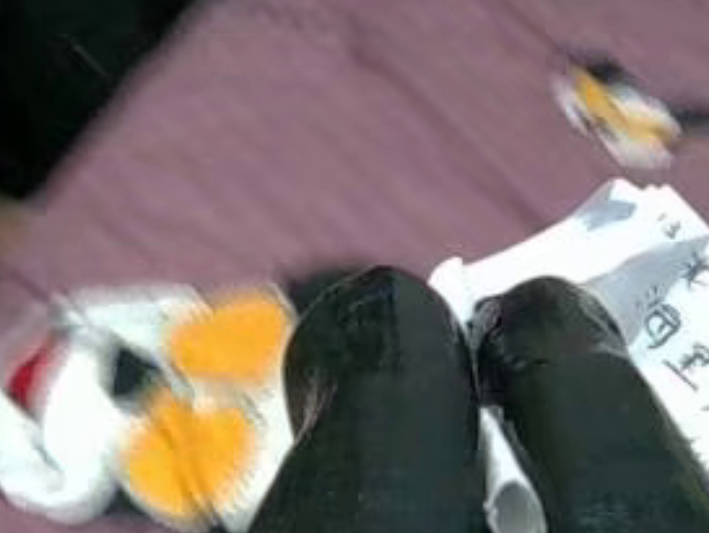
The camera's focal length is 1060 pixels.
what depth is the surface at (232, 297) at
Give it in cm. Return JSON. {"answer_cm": 57.3}
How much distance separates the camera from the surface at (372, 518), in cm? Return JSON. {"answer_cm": 6.1}
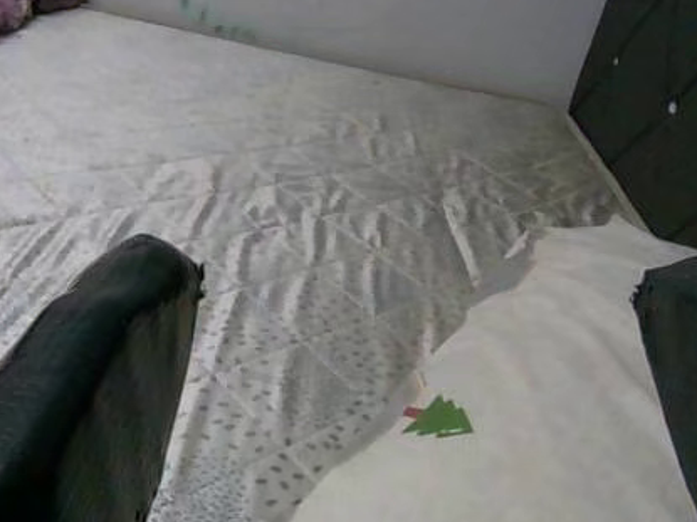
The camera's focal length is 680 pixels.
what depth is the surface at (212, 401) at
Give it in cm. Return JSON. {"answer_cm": 58.0}
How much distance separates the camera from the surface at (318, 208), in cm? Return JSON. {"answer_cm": 89.5}
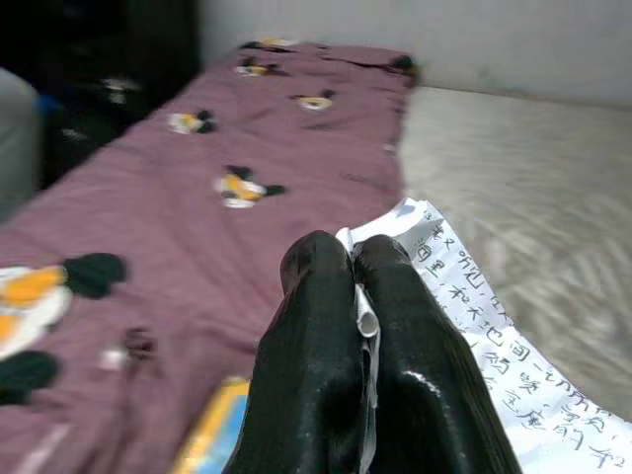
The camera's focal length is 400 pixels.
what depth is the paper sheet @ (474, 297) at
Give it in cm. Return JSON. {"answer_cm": 11.9}
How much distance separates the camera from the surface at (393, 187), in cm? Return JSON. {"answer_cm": 77.4}
